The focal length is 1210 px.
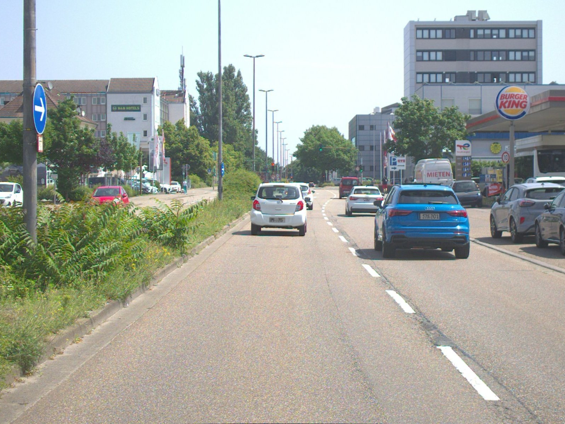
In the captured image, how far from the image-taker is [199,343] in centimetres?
1195

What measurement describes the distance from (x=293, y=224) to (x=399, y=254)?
30.5 feet

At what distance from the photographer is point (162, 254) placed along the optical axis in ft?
65.5

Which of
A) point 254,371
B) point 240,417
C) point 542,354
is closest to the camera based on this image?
point 240,417

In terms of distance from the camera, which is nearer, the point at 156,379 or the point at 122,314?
the point at 156,379

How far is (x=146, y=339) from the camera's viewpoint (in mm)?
12147

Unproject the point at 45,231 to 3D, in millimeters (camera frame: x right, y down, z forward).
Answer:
(-2768, 230, 14117)

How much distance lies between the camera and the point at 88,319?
1237cm

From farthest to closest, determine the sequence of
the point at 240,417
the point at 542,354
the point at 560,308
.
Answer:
the point at 560,308
the point at 542,354
the point at 240,417

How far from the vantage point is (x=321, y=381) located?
32.1 ft

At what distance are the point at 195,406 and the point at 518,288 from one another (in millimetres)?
11370

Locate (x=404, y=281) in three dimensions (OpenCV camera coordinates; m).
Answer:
(2.00, 1.13, 19.79)

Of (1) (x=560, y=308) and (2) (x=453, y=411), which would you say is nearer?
(2) (x=453, y=411)

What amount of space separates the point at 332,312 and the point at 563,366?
4.48 metres

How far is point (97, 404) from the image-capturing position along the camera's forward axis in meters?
8.59

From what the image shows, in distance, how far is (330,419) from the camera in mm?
8219

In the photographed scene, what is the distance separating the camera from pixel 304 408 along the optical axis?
28.2 feet

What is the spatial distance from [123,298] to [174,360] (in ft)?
13.6

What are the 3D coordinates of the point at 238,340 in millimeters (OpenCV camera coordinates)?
(-439, 1285, 12183)

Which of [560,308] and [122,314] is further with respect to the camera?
[560,308]

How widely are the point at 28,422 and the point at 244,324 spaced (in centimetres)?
587

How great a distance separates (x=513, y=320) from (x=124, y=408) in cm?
708

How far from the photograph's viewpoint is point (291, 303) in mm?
15840
